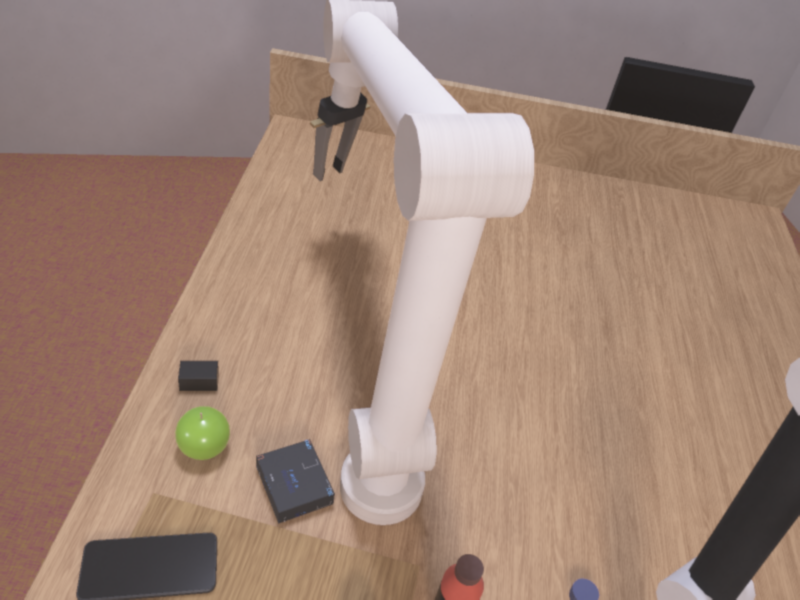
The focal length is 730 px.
Operator: In terms of distance to the camera, which is greater: the bottle at x=462, y=580 or the block at x=198, y=376?
Robot: the block
Operator: How wide does the hand have to open to take the box at x=294, y=480 in cm?
Robot: 7.8 cm
Operator: Find the distance between the phone at x=148, y=567 and the camera. Report lengths in cm.
Robot: 85.6 cm
Operator: How far off is the box at x=294, y=480 from whoever took this picture in cm?
Robot: 94.2 cm
